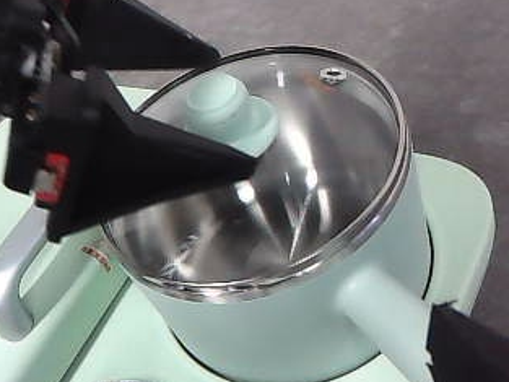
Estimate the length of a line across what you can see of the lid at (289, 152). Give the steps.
Real size ≈ 15.3 cm
Endpoints: (112, 241), (396, 99)
Size in the image = sqrt((396 - 112)^2 + (241 - 99)^2) = 318 px
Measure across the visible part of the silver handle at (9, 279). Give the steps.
Real size ≈ 6.5 cm
Endpoints: (1, 337), (19, 220)
Size in the image = sqrt((19 - 1)^2 + (337 - 220)^2) = 118 px
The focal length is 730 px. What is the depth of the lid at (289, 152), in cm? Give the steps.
Depth = focal length * real size / size in the image = 730 * 15.3 / 318 = 35.1 cm
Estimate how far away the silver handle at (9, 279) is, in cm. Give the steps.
Depth = focal length * real size / size in the image = 730 * 6.5 / 118 = 40.2 cm
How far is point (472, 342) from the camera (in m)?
0.106
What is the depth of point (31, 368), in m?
0.399
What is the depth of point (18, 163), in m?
0.280
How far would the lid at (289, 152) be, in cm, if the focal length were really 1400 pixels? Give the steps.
Depth = focal length * real size / size in the image = 1400 * 15.3 / 318 = 67.4 cm
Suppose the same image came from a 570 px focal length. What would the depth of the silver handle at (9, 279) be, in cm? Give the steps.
Depth = focal length * real size / size in the image = 570 * 6.5 / 118 = 31.4 cm
